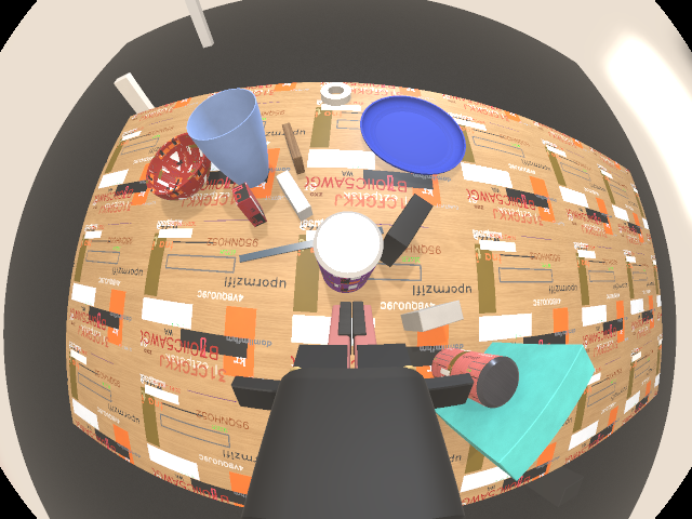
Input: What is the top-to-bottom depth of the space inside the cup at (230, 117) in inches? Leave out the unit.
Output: 5.6
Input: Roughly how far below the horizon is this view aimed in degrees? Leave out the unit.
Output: 75
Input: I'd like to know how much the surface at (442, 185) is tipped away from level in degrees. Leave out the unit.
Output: 0
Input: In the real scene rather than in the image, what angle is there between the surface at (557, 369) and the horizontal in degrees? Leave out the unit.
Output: 90
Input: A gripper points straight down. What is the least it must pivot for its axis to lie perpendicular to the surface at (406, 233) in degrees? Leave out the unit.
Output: 0
